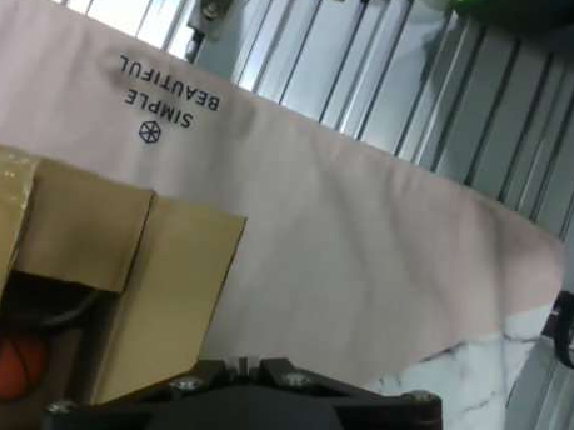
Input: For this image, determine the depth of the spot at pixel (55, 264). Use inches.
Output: That's 11.0 in.
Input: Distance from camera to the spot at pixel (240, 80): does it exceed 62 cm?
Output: no
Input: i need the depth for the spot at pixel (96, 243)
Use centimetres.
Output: Depth: 28.8 cm.
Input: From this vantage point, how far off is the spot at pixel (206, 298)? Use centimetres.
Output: Close to 28.1 cm.
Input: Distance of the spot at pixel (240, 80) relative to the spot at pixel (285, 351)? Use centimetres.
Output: About 23.0 cm.
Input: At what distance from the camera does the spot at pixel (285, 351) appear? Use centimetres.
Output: Estimated at 48.0 cm.
